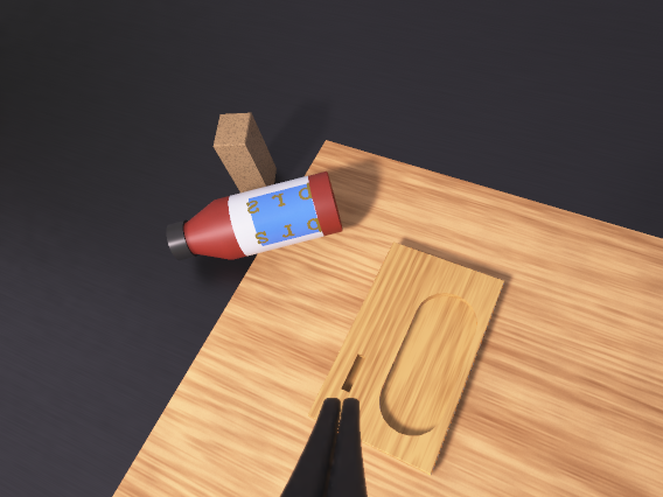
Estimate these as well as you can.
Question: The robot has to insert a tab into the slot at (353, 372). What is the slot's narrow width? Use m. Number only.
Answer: 0.006

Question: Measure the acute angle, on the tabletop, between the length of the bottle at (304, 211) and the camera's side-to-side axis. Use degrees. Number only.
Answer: 11

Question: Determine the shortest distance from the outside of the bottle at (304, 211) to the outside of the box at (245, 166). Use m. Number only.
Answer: 0.013

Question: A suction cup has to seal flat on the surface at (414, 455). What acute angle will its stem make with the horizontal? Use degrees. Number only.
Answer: 90

